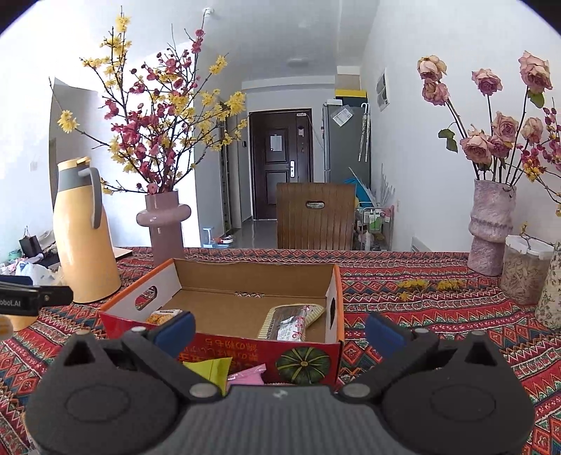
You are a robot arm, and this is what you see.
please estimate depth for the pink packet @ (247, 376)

0.235 metres

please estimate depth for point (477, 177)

0.506 metres

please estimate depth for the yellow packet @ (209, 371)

0.218 metres

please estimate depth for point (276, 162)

4.692 metres

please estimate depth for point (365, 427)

0.043 metres

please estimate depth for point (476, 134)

0.365 metres

